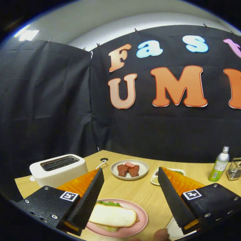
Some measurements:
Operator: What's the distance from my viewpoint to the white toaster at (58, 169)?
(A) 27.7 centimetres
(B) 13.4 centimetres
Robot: (A)
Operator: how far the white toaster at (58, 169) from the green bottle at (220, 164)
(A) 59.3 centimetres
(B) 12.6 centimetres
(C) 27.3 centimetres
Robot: (A)
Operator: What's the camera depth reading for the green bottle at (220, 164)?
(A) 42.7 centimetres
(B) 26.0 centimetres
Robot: (B)
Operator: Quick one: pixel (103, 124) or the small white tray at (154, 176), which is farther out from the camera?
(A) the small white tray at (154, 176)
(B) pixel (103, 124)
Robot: (B)
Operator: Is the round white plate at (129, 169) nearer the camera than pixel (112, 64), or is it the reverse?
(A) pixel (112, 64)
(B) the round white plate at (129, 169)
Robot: (B)
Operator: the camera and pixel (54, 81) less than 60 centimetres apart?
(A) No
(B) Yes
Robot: (A)
